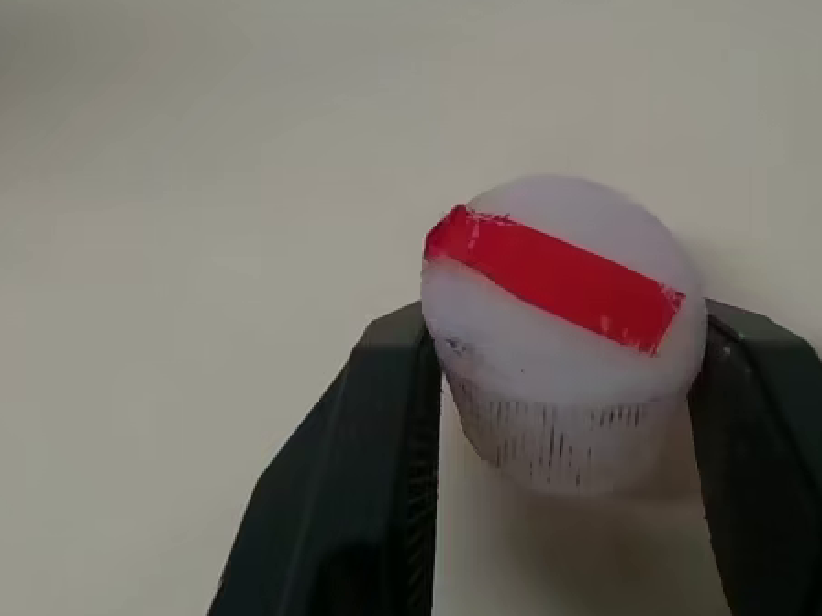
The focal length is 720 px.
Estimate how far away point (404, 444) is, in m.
0.07
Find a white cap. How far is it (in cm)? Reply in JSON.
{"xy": [564, 332], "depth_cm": 7.5}
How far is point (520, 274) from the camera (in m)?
0.08
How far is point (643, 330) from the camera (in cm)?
7.5
